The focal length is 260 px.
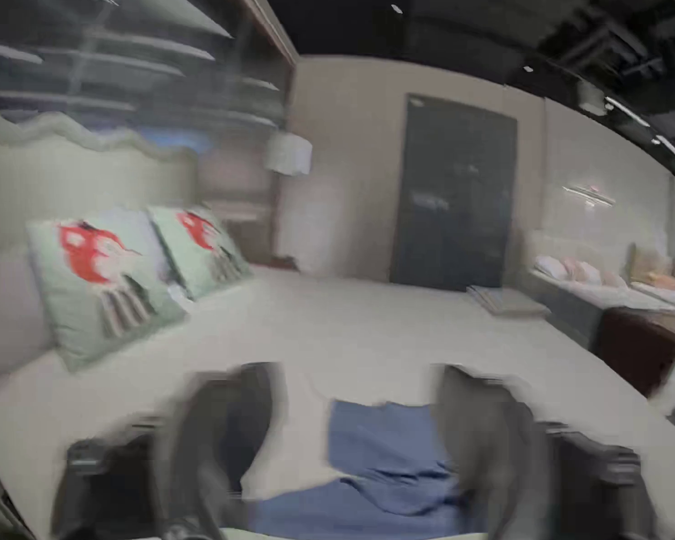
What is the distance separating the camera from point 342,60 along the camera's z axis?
244.3cm

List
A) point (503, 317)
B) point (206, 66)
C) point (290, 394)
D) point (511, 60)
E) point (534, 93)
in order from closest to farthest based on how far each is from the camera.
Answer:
point (290, 394)
point (503, 317)
point (206, 66)
point (511, 60)
point (534, 93)

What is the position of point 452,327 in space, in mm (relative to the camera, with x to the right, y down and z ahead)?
(410, 210, 852)

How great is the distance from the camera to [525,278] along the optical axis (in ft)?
7.88

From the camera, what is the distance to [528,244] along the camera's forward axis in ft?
7.85

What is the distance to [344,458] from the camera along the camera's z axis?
33.9 centimetres

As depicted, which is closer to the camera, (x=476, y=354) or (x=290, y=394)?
(x=290, y=394)

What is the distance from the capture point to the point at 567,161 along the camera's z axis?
223.8cm

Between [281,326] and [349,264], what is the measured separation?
7.281ft

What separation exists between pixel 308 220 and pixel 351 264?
0.70 meters

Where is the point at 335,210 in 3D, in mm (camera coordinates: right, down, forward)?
(-30, -672, 2846)

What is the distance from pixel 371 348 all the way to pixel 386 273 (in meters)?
2.28

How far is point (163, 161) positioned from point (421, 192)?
8.090ft

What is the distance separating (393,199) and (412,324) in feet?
7.03

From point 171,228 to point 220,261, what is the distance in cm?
24.8

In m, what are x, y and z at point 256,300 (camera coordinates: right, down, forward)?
(-0.304, 0.117, 0.936)

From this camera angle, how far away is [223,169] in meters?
1.75

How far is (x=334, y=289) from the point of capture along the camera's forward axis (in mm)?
1174

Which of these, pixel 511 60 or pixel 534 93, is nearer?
pixel 511 60

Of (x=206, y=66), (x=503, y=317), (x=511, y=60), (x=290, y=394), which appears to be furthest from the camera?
(x=511, y=60)

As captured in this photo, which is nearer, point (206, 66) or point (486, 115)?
point (206, 66)

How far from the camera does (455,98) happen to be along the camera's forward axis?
2362mm

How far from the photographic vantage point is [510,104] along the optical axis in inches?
88.54
